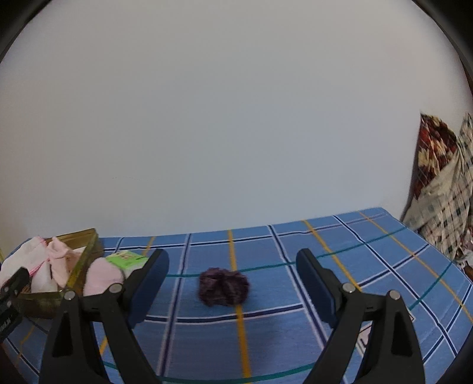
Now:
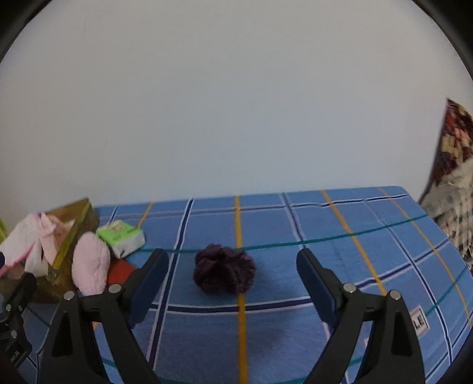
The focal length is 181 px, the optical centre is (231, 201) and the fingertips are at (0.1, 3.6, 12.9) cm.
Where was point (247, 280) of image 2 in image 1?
[243, 293]
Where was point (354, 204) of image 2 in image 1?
[334, 228]
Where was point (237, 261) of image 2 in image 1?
[234, 279]
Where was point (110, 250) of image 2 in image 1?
[122, 274]
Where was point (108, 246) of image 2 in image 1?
[120, 270]
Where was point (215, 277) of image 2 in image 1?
[216, 292]
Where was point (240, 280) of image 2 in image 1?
[237, 293]
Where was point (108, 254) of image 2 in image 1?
[121, 277]
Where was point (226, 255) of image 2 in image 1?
[224, 274]
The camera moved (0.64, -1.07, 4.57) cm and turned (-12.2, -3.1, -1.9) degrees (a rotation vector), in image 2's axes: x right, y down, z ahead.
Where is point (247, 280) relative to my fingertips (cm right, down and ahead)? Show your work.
In image 1: (243, 293)
Lens distortion: too large to triangulate
Depth by eye ≈ 16.2 cm
Right of the camera ≈ 1.5 cm
Down from the camera ≈ 7.7 cm
Offset = (right, down, depth) - fingertips = (1.5, 7.7, 16.2) - (0.1, 3.6, 12.9) = (1.4, 4.1, 3.3) cm
Between the fingers? no
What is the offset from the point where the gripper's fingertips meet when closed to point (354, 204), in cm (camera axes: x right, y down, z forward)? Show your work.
In image 1: (334, 228)
Lens distortion: too large to triangulate
Depth by eye ≈ 26.0 cm
Right of the camera ≈ 21.3 cm
Down from the camera ≈ 0.5 cm
Offset = (right, down, depth) - fingertips = (21.3, 0.5, 26.0) - (0.1, 3.6, 12.9) = (21.2, -3.1, 13.1) cm
Between the fingers? no
